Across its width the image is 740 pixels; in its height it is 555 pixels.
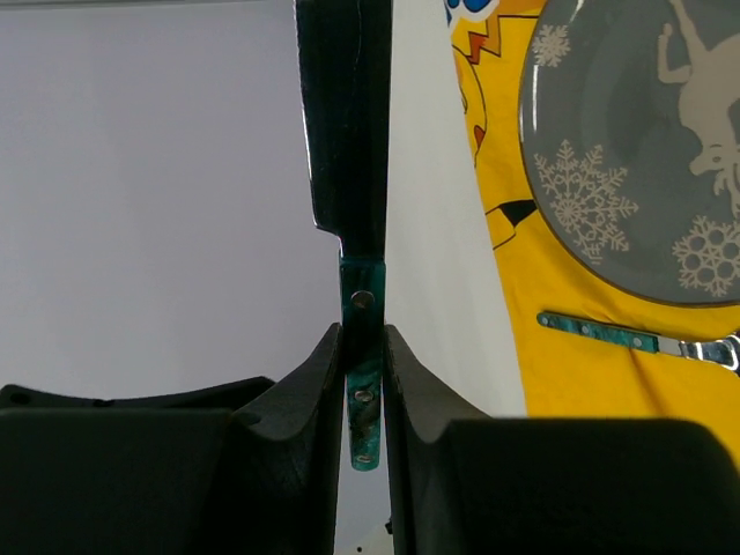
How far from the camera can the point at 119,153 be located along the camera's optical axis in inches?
26.08

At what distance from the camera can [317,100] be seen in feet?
0.312

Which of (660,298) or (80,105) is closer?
(660,298)

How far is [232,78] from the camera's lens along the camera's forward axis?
2.338ft

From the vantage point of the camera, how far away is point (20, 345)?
63.2 centimetres

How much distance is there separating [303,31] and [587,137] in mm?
262

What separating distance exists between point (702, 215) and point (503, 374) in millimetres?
276

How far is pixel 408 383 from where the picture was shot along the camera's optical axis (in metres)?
0.093

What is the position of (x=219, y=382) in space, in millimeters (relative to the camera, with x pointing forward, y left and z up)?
(729, 247, -170)

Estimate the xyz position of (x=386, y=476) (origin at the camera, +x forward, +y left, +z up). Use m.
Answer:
(0.829, -0.028, -0.367)

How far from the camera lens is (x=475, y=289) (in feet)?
1.597

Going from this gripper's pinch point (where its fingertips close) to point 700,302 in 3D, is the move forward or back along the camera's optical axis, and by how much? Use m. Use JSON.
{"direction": "forward", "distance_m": 0.091}

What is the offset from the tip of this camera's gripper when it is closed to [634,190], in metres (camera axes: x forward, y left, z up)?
(0.125, -0.163, 0.071)

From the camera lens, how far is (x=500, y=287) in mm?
443

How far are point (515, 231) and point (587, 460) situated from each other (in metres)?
0.374

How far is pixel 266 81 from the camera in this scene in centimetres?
73.1

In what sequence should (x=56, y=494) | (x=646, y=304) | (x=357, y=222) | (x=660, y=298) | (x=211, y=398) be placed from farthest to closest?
1. (x=646, y=304)
2. (x=660, y=298)
3. (x=211, y=398)
4. (x=357, y=222)
5. (x=56, y=494)

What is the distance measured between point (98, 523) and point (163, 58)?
0.791m

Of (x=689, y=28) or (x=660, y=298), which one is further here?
(x=660, y=298)

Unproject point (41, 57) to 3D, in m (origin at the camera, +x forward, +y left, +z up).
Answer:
(0.622, 0.459, 0.305)

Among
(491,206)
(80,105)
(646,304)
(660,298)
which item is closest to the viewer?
(660,298)

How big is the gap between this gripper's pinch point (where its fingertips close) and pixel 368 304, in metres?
0.024

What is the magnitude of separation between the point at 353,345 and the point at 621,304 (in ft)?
0.817

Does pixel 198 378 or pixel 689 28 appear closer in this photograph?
pixel 689 28

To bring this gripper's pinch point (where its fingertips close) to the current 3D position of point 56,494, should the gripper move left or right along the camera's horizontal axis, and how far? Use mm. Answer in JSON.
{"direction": "left", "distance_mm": 18}

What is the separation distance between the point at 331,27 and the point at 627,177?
252mm

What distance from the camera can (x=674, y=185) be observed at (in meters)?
0.251
